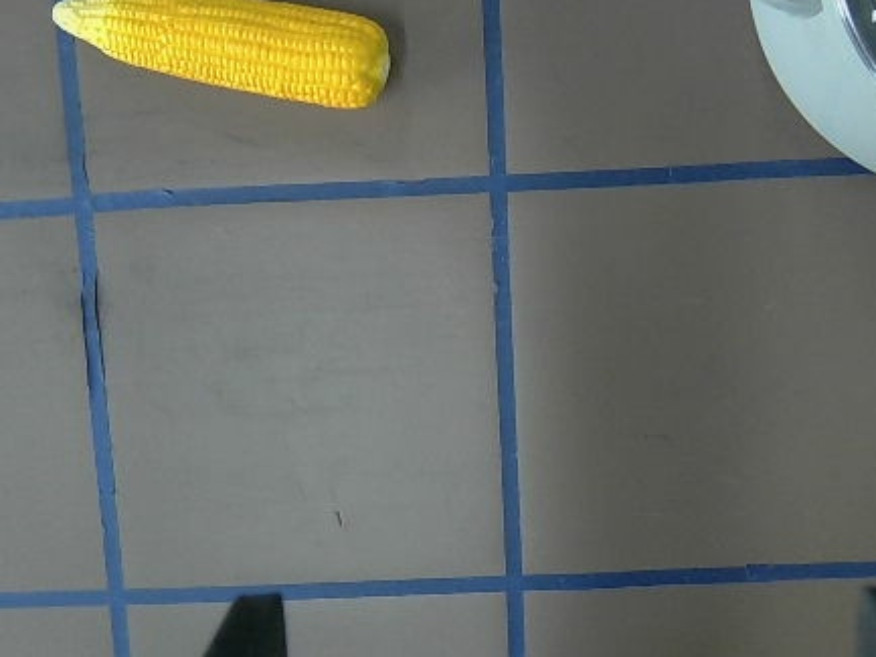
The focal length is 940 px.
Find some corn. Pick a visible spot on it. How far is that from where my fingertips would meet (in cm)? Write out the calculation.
Where the fingertips would meet: at (563, 612), depth ≈ 16.0 cm
Corn: at (294, 51), depth ≈ 48.2 cm
Forward = object depth − fingertip depth = 48.2 − 16.0 = 32.2 cm
Right of the fingertips ≈ -11.5 cm
Down from the fingertips ≈ -17.2 cm
Straight-line distance = √(forward² + right² + down²) = √(32.2² + (-11.5)² + (-17.2)²) = 38.3 cm
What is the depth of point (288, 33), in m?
0.483
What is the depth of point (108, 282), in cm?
54.3
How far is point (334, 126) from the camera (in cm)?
53.1
